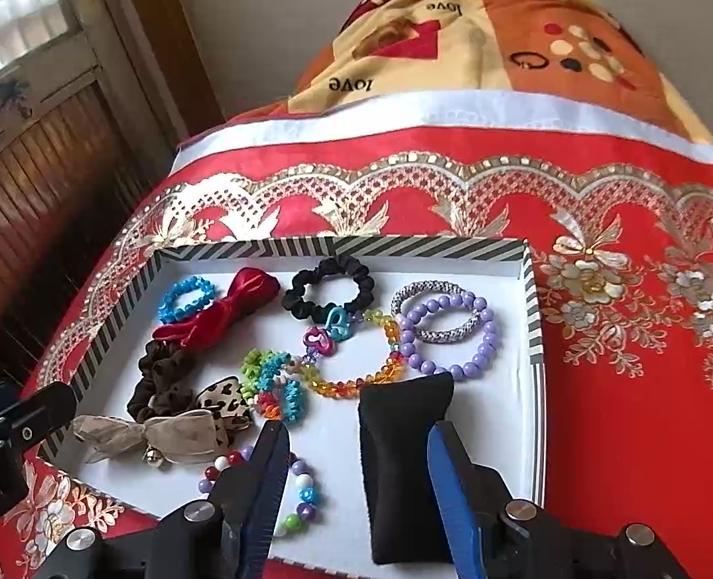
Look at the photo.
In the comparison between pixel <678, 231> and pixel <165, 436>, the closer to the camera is pixel <165, 436>.
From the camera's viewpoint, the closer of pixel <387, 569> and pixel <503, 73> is pixel <387, 569>.
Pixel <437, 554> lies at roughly 0.16 meters from the camera.
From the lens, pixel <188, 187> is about 0.45 meters away.
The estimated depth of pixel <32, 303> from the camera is 0.45 meters.
